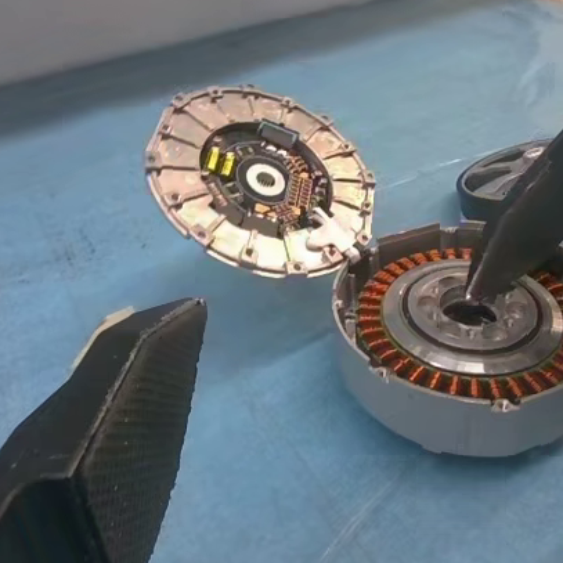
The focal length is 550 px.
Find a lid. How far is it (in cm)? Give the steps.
Position in the image: (255, 177)
Opposite edges: (156, 131), (370, 235)
Span in the image = sqrt((370 - 156)**2 + (235 - 131)**2) = 238 px
Physical span ~ 9.2 cm
Distance = focal length * physical span / span in the image = 550 * 9.2 / 238 = 21.3 cm
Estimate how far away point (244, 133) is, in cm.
23.0
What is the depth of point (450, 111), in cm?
41.6
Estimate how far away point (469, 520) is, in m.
0.165
